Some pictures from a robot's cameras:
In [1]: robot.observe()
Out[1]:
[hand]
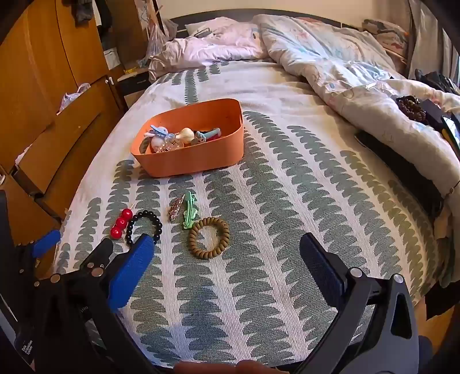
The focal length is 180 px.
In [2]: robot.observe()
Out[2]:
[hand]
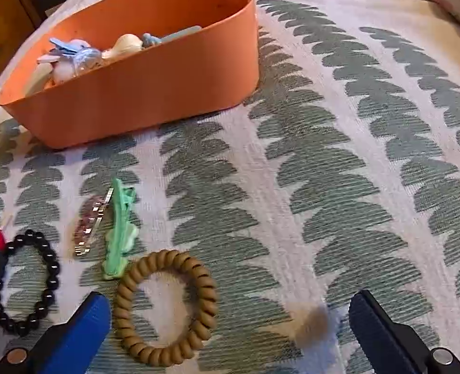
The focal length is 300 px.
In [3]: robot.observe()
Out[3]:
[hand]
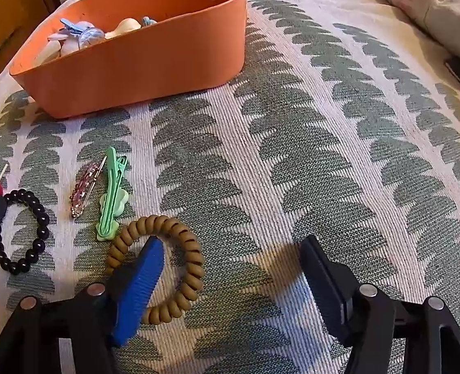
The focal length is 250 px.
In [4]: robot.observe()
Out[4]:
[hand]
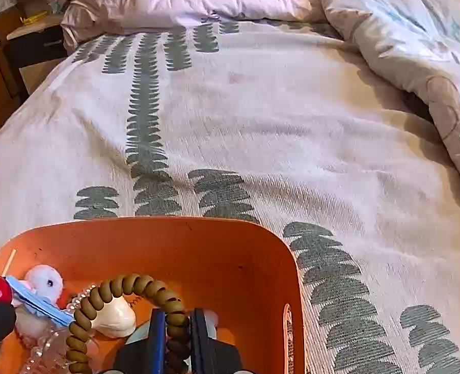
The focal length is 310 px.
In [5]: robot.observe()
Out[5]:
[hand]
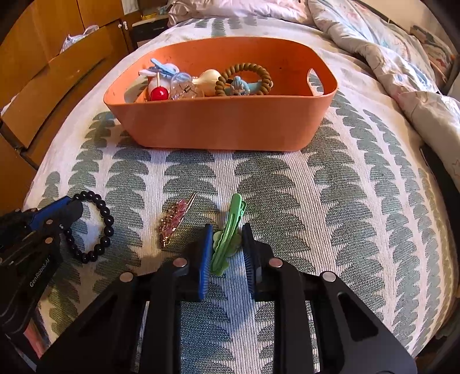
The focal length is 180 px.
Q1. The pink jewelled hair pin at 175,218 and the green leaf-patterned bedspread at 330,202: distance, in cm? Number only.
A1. 11.9

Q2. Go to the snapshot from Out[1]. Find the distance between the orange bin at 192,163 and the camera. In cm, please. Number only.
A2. 28.0

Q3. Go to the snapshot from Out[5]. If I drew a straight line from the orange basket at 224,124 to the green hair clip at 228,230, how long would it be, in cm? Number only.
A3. 7.4

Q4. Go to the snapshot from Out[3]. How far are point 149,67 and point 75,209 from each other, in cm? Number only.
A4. 10.3

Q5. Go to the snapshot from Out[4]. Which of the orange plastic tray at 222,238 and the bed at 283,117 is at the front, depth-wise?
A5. orange plastic tray

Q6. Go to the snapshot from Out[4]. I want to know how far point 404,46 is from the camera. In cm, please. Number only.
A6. 50.5

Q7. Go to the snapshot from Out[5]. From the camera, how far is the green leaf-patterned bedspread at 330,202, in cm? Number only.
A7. 12.2

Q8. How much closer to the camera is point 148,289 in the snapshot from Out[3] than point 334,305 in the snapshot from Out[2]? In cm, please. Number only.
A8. 2.2

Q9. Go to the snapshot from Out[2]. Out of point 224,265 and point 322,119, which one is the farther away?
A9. point 322,119

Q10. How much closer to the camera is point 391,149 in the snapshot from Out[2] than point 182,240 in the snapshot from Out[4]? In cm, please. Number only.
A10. 4.6

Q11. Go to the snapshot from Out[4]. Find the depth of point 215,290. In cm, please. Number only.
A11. 21.6

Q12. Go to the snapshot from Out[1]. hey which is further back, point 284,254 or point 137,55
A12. point 137,55

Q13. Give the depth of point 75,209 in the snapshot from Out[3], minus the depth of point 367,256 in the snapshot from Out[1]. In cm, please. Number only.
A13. -2.3

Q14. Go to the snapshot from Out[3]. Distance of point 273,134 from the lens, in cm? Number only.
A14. 14.5

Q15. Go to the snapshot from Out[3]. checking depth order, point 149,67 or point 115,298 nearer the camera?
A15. point 115,298

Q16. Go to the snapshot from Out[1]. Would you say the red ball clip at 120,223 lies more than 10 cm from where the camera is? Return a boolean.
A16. True

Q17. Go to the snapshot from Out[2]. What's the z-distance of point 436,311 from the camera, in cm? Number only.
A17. 10.4

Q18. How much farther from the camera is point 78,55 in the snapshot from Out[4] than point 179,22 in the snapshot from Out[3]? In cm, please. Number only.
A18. 57.8

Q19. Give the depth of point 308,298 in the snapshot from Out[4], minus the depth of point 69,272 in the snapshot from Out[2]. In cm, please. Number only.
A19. 4.9

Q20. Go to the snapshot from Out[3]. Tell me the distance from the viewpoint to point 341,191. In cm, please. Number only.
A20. 12.9

